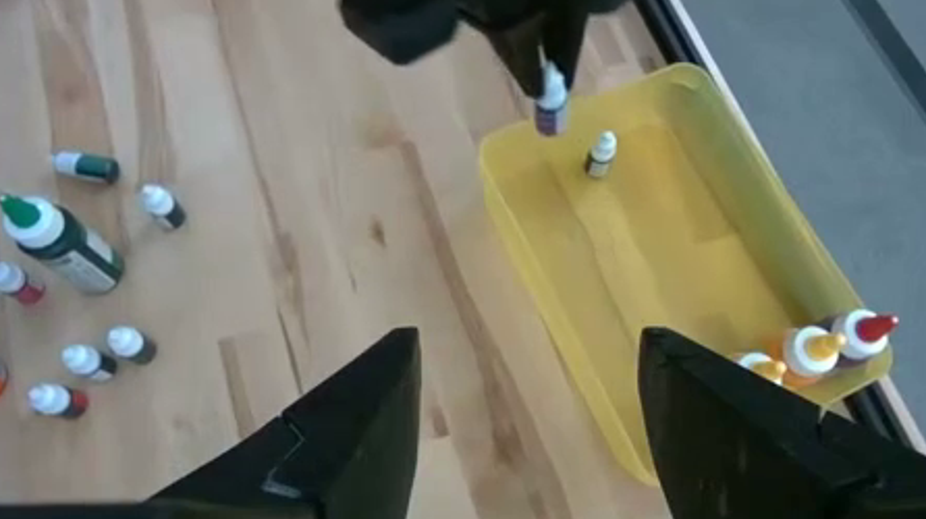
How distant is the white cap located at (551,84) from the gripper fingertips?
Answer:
Approx. 282 mm.
